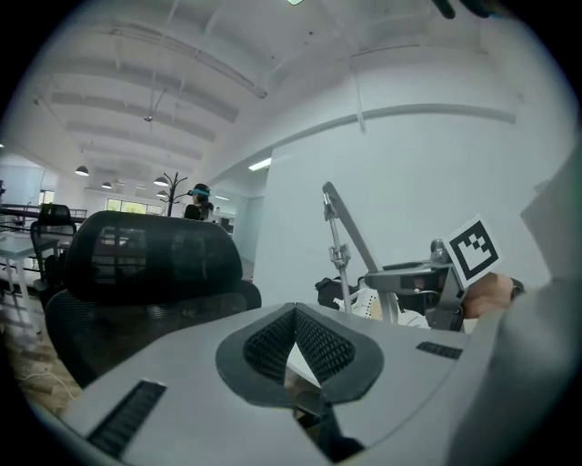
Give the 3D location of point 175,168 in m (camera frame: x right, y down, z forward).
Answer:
(-4.507, -2.496, 3.950)

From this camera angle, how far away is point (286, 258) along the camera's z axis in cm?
118.4

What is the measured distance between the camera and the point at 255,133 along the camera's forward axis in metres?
1.72

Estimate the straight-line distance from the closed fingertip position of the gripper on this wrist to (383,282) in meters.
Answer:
0.14

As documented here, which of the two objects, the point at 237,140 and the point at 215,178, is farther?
the point at 215,178

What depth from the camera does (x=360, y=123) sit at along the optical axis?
2.665ft

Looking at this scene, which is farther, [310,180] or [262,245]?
[262,245]

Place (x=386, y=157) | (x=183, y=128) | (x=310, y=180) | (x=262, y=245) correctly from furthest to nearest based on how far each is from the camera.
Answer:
(x=183, y=128) > (x=262, y=245) > (x=310, y=180) > (x=386, y=157)

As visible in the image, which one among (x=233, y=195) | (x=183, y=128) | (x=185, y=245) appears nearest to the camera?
(x=185, y=245)

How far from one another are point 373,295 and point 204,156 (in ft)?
18.12

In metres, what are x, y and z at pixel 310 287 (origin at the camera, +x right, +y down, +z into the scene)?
(0.123, 0.400, 1.011)

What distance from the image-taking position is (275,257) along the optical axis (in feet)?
4.20

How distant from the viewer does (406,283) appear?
14.4 cm

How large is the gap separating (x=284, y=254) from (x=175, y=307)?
1006 mm

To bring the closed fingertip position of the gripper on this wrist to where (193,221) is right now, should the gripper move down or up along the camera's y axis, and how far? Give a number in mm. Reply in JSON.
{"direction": "up", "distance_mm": 84}

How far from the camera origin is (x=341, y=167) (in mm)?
937

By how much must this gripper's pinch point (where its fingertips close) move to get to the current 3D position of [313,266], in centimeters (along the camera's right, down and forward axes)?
(13.4, 18.3, 90.7)

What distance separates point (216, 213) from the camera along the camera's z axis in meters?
2.26

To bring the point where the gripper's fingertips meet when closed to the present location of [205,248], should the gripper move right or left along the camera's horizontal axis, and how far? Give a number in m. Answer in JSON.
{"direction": "left", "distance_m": 0.199}

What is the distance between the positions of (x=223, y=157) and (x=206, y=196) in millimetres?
1667

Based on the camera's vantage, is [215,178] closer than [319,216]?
No

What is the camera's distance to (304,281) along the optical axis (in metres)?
1.05

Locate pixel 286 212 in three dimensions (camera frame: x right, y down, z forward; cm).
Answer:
(-6.8, -20.2, 123.2)

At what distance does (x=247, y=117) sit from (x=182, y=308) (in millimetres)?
2959

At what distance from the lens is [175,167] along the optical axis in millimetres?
3886

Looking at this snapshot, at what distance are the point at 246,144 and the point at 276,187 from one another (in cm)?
116.2
